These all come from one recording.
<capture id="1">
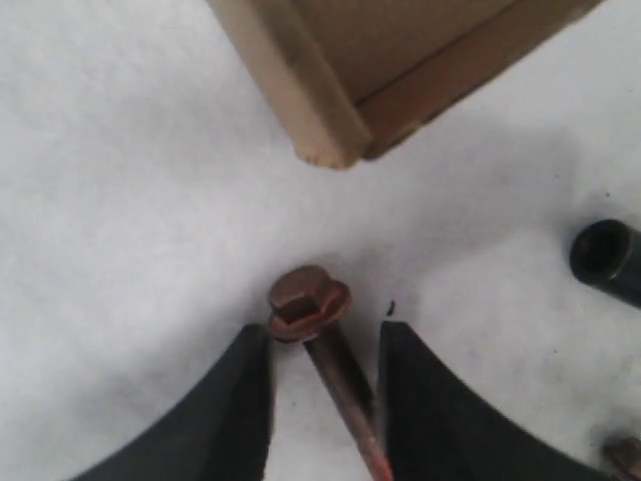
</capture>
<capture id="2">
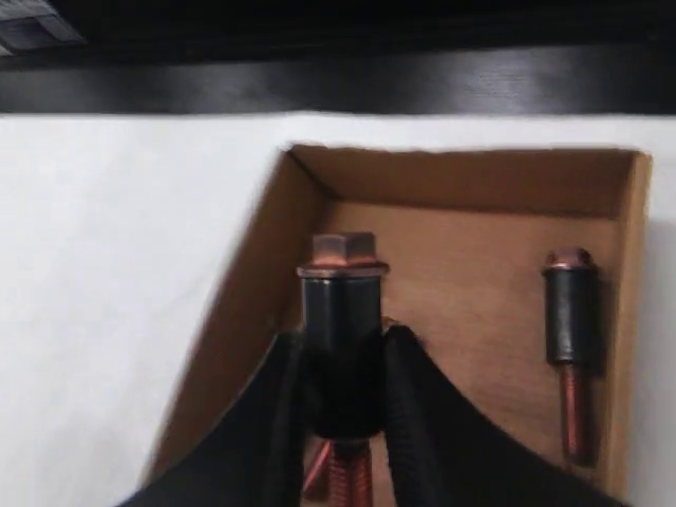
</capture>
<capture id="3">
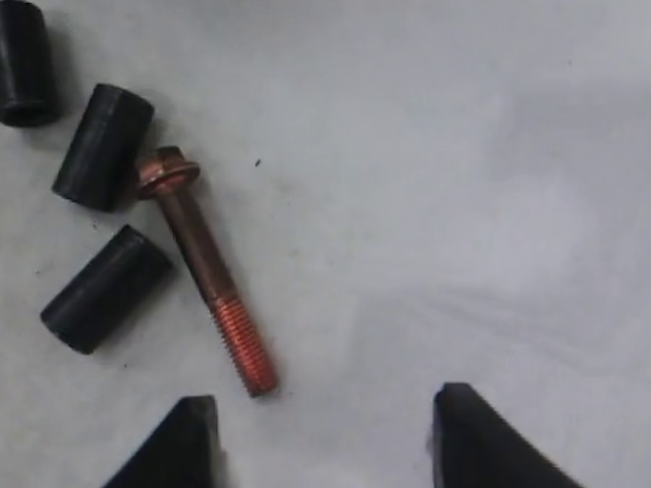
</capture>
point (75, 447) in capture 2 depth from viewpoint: 24.4 cm
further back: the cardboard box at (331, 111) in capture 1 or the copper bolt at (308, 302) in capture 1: the copper bolt
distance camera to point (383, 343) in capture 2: 11.4 cm
